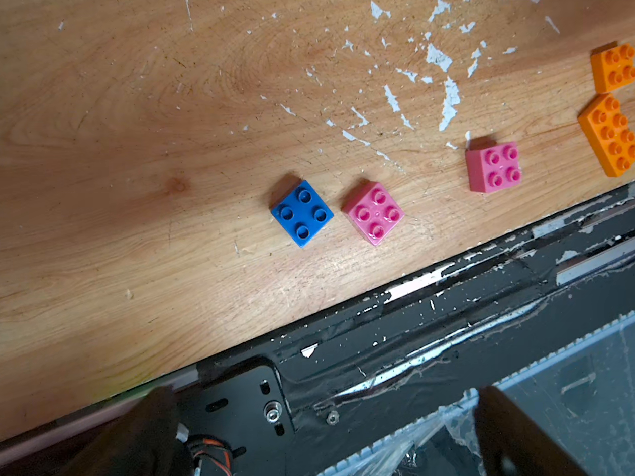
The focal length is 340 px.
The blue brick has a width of 3.1cm.
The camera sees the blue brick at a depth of 22.9cm.
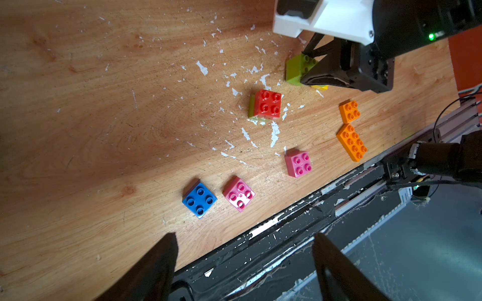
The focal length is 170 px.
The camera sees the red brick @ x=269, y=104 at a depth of 22.4cm.
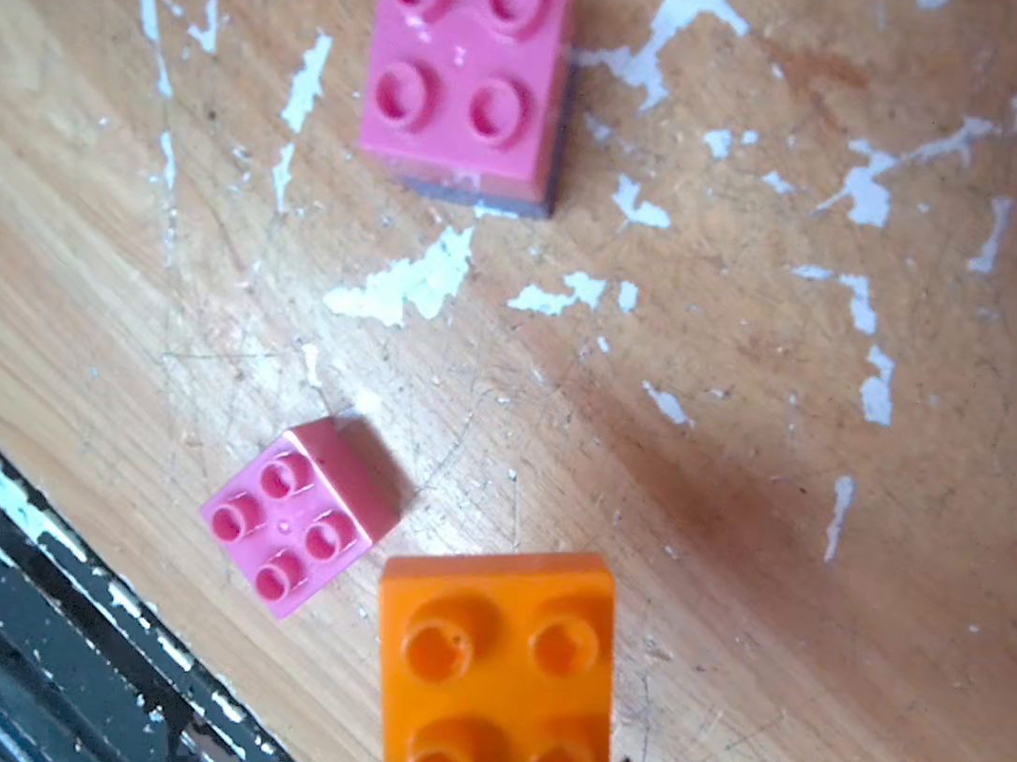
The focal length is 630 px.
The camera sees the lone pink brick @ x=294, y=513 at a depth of 14.3cm.
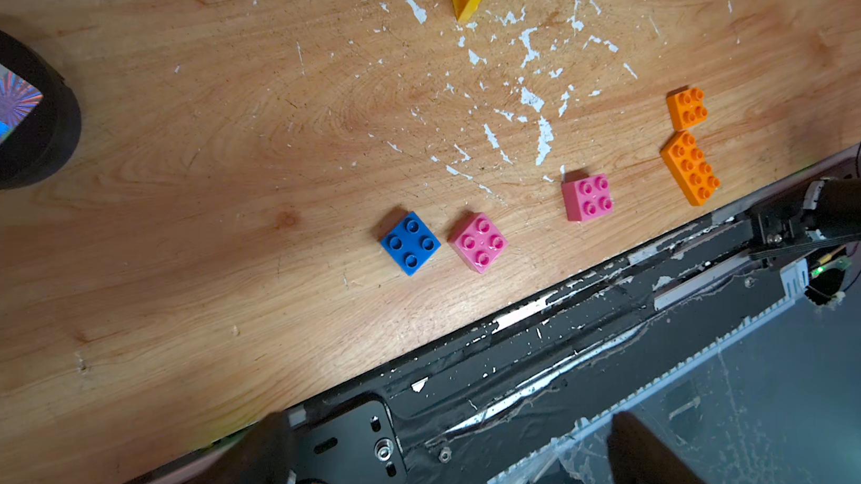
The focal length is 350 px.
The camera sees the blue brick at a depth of 25.3cm.
